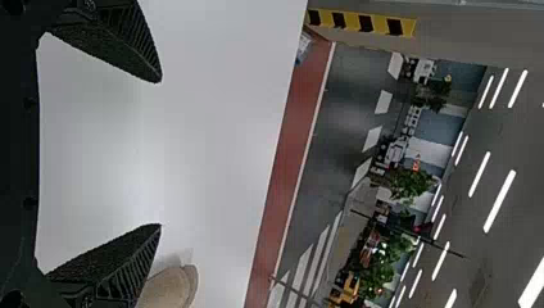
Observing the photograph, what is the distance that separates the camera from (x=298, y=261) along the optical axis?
14.313 feet

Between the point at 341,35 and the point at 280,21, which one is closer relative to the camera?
the point at 280,21

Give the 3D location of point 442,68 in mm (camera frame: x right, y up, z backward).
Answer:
(7082, 3515, -11486)

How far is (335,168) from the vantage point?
4.65 metres

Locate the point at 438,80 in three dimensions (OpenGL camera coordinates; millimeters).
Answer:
(7056, 3092, -11718)

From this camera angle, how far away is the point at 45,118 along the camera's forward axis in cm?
20.4

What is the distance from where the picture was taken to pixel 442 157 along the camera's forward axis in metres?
11.91

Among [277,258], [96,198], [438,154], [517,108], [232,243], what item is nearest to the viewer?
[96,198]

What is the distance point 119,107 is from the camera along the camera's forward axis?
0.25 metres

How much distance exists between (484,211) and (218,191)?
23.191 ft

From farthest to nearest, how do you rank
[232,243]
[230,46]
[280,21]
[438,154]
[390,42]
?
[438,154] → [390,42] → [232,243] → [280,21] → [230,46]

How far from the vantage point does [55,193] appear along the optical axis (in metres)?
0.23

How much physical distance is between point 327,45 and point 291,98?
77.0 cm

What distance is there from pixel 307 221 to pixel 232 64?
13.042 feet

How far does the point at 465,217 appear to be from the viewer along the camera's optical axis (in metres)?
6.90

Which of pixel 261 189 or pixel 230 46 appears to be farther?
pixel 261 189

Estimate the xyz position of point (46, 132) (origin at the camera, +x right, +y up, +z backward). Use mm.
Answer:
(-171, 15, -208)

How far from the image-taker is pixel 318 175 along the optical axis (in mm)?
3920

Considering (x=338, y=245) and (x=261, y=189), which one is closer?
(x=261, y=189)

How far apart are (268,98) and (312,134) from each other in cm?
276.3

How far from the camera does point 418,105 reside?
1231.7cm

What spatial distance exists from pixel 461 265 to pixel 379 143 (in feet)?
12.29

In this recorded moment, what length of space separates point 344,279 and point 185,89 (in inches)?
380.15
